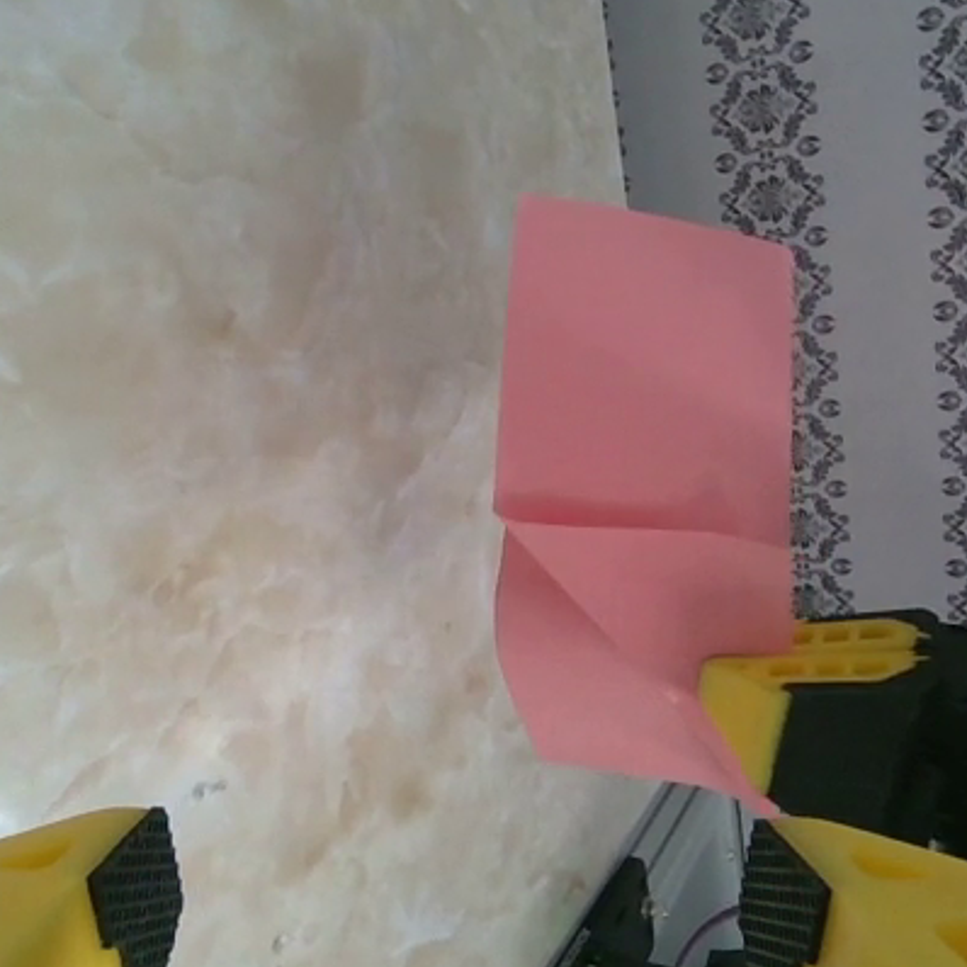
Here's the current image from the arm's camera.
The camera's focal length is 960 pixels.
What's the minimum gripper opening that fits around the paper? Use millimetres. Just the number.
86
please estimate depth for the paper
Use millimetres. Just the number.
282
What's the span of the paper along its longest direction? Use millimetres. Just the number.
183
